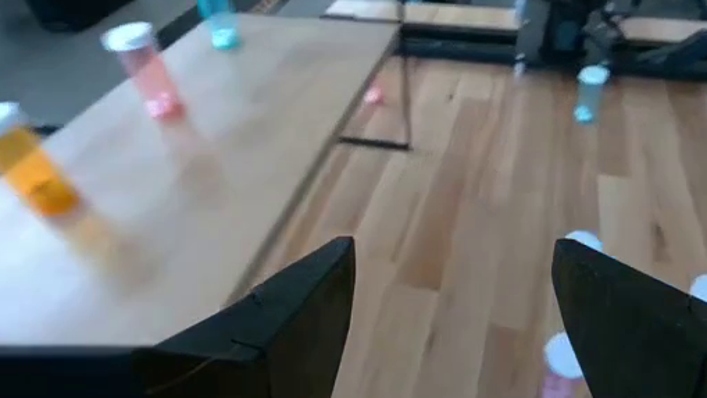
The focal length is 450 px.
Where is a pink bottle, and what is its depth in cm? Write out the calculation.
Position in the image: (128, 39)
Edges: (123, 25), (160, 117)
Size in the image = sqrt((160 - 123)**2 + (117 - 25)**2) = 99 px
Actual size ~ 6.3 cm
Depth = focal length * actual size / size in the image = 450 * 6.3 / 99 = 28.6 cm
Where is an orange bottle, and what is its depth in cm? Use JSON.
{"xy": [7, 142], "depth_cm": 22.5}
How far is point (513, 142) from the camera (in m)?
0.509
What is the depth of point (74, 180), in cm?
27.5
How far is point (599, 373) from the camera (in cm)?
8.6
